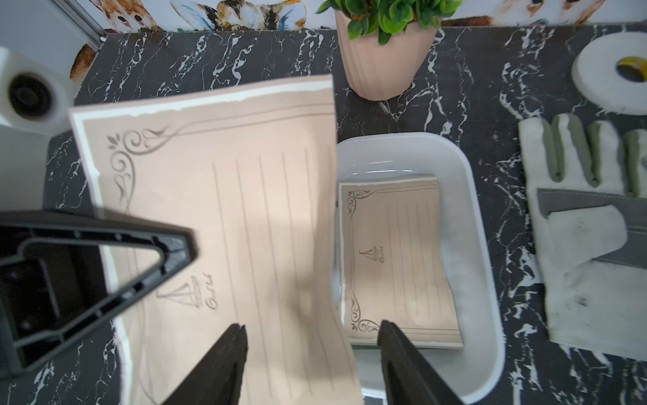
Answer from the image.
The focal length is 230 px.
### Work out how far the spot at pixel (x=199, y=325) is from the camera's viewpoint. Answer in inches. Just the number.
4.4

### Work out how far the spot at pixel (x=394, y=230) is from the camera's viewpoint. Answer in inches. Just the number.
11.3

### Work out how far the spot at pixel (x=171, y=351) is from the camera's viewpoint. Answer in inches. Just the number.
4.3

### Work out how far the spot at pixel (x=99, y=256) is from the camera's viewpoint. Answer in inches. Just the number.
4.5

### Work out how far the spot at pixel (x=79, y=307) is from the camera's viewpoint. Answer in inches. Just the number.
4.1

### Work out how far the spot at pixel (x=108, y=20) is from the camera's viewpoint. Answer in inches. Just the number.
21.0

